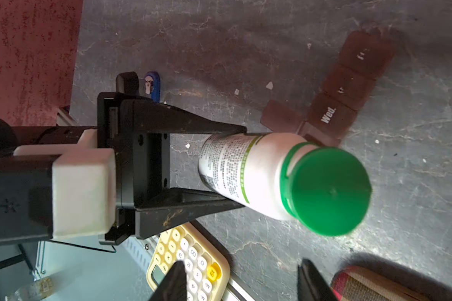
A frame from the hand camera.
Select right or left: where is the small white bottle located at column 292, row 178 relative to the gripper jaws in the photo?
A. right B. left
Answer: A.
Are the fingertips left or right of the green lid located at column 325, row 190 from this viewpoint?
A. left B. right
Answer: A.
